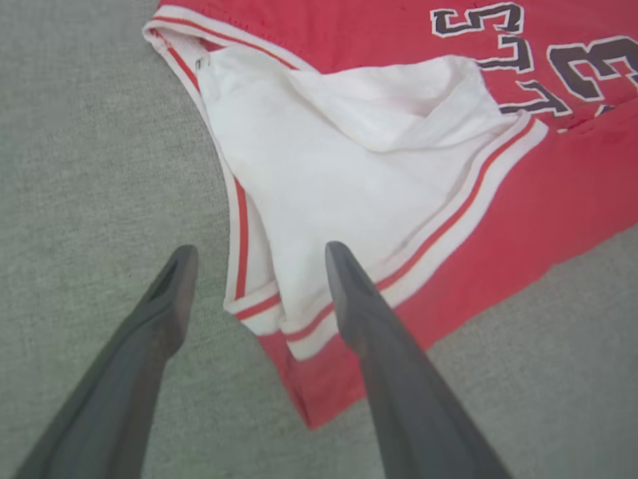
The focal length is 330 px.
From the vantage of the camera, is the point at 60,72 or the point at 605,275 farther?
the point at 605,275

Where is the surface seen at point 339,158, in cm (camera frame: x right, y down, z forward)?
(0.9, -3.8, 15.3)

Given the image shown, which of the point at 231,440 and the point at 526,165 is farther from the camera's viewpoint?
the point at 526,165

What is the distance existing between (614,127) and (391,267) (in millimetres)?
174

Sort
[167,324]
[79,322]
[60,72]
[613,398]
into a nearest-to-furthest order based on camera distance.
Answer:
[167,324]
[79,322]
[60,72]
[613,398]

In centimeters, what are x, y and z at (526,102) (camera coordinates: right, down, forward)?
(11.8, -7.8, 19.4)

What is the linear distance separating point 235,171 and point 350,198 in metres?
0.054

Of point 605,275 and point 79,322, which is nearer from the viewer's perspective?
point 79,322

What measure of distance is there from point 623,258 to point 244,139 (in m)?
0.210

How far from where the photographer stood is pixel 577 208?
18.1cm

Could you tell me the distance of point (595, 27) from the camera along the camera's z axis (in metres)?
0.234

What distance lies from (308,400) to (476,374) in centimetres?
7.8

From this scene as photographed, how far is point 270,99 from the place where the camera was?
154 mm

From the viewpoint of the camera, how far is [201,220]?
0.139 m

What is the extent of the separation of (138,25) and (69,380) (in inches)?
7.14

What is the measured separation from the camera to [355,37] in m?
0.185

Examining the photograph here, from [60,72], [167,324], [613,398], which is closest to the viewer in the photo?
[167,324]

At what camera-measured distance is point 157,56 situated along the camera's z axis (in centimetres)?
16.0

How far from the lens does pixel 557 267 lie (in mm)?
175

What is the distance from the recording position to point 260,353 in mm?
132

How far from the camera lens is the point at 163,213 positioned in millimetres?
136

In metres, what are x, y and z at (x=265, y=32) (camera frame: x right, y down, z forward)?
(-0.029, -0.113, 0.170)

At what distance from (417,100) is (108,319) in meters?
0.172
